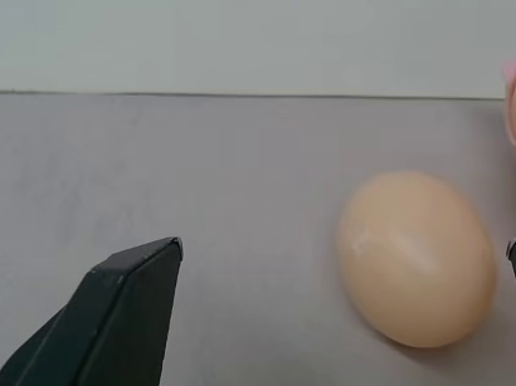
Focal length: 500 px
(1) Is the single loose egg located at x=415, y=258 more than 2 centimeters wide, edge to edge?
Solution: yes
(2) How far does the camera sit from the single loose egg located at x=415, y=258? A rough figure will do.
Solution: 0.12 meters
